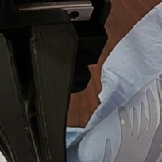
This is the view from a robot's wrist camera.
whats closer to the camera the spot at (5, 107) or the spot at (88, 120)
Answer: Pretty sure it's the spot at (5, 107).
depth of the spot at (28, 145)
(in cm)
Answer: Looks like 10.1 cm.
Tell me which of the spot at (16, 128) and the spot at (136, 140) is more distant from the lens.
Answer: The spot at (136, 140) is the more distant one.
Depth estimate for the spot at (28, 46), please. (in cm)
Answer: Around 12.0 cm.
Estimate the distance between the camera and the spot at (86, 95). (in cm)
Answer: Its depth is about 34.0 cm.
